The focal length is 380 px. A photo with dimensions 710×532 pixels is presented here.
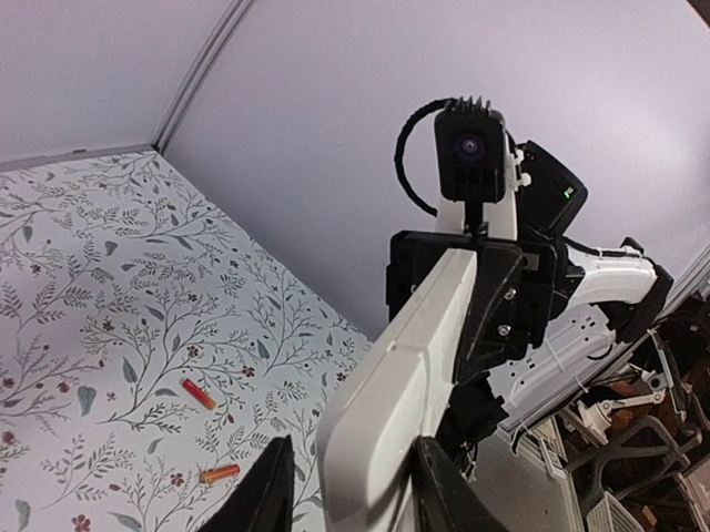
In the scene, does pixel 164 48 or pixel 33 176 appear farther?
pixel 164 48

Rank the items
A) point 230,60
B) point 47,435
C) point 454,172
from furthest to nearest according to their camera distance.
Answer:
point 230,60 > point 47,435 > point 454,172

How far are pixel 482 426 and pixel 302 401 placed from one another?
9.97 inches

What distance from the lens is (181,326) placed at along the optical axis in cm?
43.1

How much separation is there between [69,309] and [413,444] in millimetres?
402

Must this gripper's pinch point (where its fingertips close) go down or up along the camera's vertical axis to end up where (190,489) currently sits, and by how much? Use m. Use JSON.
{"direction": "down", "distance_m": 0.160}

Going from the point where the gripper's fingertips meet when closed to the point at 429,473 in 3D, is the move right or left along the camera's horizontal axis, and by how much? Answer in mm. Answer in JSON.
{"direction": "right", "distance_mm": 17}

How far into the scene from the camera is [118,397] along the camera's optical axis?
30.6 cm

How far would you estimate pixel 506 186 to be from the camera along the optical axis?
187 mm

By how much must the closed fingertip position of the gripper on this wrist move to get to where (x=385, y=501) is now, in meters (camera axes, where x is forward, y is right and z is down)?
(-0.015, 0.008, 0.005)

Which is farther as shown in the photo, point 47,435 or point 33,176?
point 33,176

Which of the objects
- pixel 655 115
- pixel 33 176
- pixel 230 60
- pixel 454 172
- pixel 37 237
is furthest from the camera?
pixel 230 60

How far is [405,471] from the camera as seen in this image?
87 millimetres

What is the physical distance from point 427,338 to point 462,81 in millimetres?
611

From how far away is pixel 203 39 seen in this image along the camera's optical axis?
62.0cm

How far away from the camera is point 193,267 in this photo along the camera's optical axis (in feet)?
1.721

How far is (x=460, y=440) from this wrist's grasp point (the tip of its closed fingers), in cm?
52.1

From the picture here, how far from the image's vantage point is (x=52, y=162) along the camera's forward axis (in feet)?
1.484

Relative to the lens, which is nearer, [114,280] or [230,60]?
[114,280]

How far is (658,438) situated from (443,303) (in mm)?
1839

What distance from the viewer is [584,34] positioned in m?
0.500

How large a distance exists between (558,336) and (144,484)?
52.7 cm

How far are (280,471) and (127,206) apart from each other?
566mm

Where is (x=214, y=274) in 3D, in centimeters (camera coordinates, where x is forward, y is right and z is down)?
(54.6, -20.7, 2.1)

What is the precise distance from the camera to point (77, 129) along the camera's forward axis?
49.7cm

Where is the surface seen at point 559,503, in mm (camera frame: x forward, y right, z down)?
(646, 471, 552)

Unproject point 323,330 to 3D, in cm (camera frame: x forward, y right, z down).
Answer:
(62.3, -4.7, 11.8)
